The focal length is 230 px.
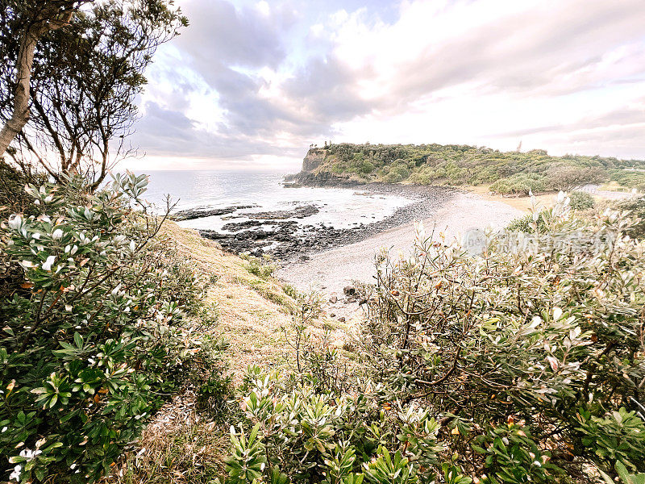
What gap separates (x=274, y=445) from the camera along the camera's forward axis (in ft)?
5.63

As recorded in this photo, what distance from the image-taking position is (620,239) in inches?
97.0

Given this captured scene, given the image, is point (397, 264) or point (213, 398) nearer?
point (397, 264)

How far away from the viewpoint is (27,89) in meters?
4.29

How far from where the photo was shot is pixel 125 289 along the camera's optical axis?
8.23 feet

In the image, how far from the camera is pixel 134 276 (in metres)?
2.70

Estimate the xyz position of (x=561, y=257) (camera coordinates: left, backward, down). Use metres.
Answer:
(-2.53, -2.47, 0.17)

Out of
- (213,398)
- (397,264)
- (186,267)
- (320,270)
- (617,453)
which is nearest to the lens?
(617,453)

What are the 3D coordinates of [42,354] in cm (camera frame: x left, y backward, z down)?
(230, -192, 93)

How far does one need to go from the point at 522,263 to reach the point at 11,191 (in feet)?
24.0

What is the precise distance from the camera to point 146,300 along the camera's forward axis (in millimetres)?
2631

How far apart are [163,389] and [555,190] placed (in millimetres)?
57189

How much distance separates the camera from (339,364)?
3633 mm

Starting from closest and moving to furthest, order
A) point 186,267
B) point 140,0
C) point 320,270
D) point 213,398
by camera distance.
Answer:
1. point 213,398
2. point 186,267
3. point 140,0
4. point 320,270

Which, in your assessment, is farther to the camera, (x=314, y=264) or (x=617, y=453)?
(x=314, y=264)

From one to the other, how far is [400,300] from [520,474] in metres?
1.50

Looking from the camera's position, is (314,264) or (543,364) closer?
(543,364)

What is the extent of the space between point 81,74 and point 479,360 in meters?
11.1

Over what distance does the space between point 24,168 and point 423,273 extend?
9.08m

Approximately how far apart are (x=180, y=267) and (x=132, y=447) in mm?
2763

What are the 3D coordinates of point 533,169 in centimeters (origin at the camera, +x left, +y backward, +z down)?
(-5256, -5812, -1799)

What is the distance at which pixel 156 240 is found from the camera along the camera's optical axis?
3113 millimetres

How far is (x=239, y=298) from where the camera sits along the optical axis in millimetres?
9578
